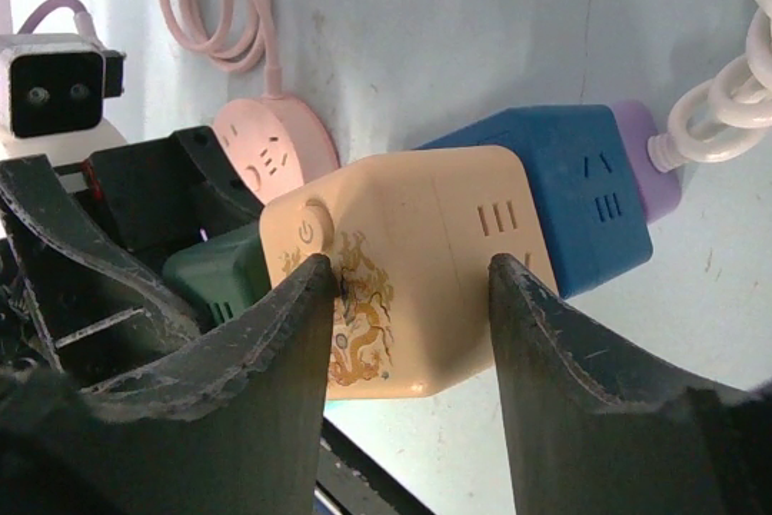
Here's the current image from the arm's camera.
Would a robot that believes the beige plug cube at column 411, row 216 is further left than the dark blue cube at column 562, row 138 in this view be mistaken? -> no
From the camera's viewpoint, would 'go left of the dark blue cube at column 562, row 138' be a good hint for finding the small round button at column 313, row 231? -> yes
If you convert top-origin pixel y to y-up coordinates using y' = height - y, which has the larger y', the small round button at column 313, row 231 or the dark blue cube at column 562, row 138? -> the dark blue cube
